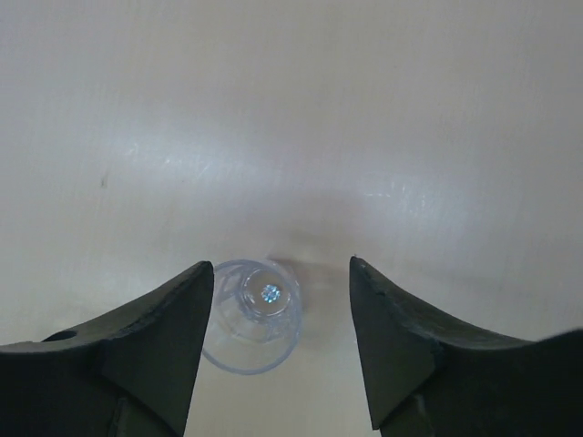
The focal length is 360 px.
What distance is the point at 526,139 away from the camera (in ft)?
0.774

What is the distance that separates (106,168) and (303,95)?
0.535ft

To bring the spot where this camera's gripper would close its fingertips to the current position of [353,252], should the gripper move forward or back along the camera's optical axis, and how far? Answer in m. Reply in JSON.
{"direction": "forward", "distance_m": 0.105}

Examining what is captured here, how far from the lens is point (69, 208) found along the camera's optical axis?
0.935 ft

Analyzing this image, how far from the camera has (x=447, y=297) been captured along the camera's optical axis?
0.247 m

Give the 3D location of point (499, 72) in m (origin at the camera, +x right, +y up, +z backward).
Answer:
(0.137, 0.099, -0.237)

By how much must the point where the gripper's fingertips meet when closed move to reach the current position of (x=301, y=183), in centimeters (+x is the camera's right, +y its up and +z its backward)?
(1.1, 4.6, -10.9)

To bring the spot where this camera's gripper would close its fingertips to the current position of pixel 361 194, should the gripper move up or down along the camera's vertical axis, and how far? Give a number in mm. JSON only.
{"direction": "up", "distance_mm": 38}

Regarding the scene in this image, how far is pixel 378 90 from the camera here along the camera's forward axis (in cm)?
24.8

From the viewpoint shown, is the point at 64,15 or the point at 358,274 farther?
the point at 64,15

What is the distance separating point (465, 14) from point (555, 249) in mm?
168

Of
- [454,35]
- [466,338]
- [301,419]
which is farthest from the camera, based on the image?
[301,419]

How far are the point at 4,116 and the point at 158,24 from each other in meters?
0.150

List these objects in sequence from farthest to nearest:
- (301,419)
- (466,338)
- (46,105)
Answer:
1. (46,105)
2. (301,419)
3. (466,338)

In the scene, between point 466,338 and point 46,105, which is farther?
point 46,105

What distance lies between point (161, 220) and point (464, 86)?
0.774 ft

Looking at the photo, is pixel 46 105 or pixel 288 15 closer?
pixel 288 15

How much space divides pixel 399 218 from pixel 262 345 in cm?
13.6

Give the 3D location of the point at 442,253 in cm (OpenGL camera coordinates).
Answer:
(10.2, -2.2, -24.6)

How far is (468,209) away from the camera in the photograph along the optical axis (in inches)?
9.55

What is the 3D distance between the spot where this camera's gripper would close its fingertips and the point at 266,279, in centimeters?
11.8

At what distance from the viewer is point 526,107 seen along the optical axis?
0.235 meters

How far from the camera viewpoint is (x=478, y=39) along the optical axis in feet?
0.780

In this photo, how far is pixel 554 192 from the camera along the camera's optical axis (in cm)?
23.5

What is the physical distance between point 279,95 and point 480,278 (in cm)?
18.9

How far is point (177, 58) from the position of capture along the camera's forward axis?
26.8cm

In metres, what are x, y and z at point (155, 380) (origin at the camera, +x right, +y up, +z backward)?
(-0.033, -0.038, -0.084)
